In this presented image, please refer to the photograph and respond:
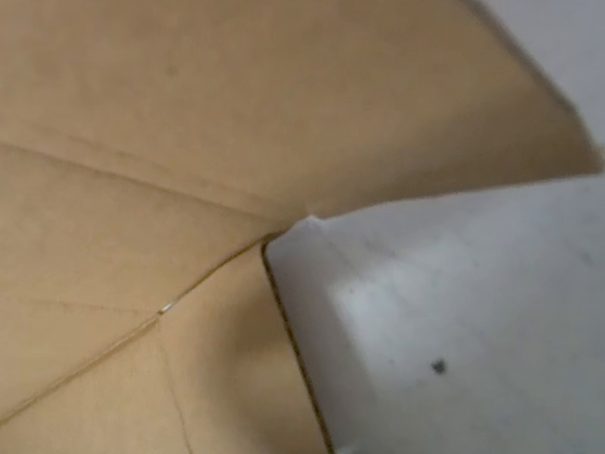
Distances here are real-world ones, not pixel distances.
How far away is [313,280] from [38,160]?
62 millimetres

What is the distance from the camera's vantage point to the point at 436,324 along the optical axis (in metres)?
0.092

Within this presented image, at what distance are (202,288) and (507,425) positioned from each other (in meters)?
0.063

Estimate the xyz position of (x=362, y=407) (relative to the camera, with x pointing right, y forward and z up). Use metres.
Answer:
(0.010, 0.100, -0.031)

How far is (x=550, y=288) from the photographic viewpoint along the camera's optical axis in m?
0.082

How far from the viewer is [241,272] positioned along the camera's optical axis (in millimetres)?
108

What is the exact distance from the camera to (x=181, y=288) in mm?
113

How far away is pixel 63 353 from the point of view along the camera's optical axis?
5.04 inches

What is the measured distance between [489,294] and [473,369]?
0.46 inches

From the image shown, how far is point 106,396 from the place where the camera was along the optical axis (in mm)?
137

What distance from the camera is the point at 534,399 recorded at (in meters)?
0.083

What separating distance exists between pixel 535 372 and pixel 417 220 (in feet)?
0.092

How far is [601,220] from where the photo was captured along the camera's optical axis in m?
0.078

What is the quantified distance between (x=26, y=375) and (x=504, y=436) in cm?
12.2

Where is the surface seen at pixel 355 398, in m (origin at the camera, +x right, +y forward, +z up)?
(0.009, 0.101, -0.030)

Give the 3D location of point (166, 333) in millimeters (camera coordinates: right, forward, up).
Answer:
(-34, 121, -24)

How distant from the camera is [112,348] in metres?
0.134
